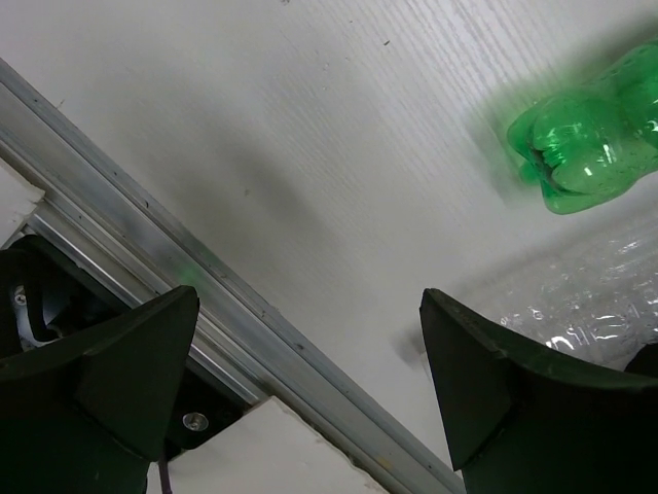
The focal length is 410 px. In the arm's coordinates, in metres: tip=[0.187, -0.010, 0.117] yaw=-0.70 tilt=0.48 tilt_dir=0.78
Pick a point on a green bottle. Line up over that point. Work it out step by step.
Green bottle: at (586, 141)
Where the gripper would land: (306, 207)
Offset right in the picture ≈ 0.132 m
Offset up in the picture ≈ 0.046 m
Picture right, in the arm's axes = (cos(yaw), sin(yaw)) = (cos(-0.70), sin(-0.70)) = (0.765, -0.644)
Picture up, in the arm's axes = (-sin(yaw), cos(yaw)) = (0.644, 0.765)
Move = offset right × picture right + offset up × picture up = 0.132 × (0.765, -0.644) + 0.046 × (0.644, 0.765) = (0.131, -0.050) m
New position = tip + move = (0.187, -0.010) + (0.131, -0.050) = (0.318, -0.060) m
Distance to move = √(0.131² + (-0.050)²) = 0.140 m
Lined up to begin with (within 0.02 m)? 0.140 ≥ 0.02, so no
